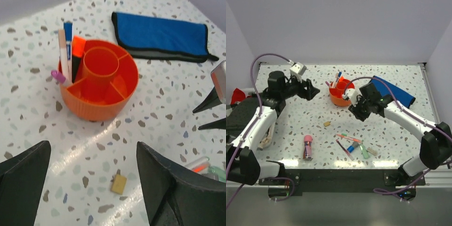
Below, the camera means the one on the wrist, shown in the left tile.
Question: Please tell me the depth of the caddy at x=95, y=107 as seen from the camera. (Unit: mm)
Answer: 311

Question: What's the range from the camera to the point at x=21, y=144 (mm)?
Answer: 338

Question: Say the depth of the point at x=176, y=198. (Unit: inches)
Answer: 2.8

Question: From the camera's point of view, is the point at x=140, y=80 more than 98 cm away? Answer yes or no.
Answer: no

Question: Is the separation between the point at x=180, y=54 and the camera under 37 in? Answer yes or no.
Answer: yes

